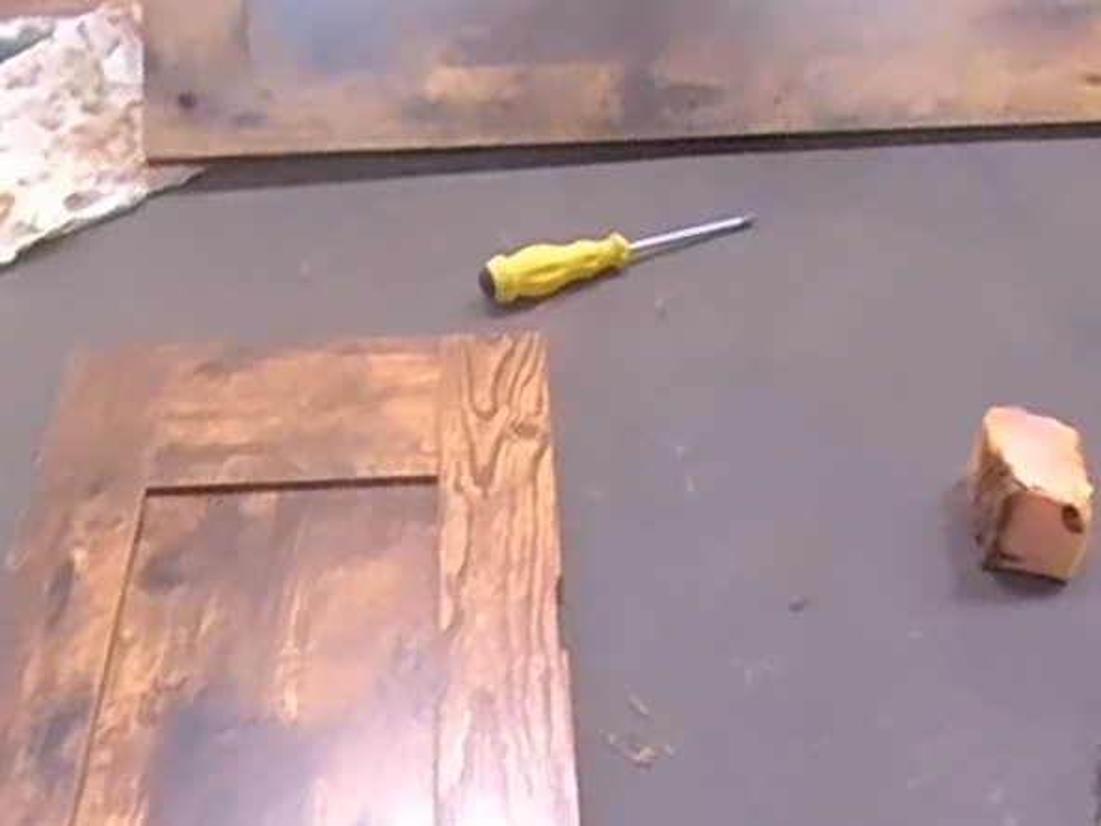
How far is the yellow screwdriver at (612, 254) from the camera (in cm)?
81.5
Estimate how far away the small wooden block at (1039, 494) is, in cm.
64.8
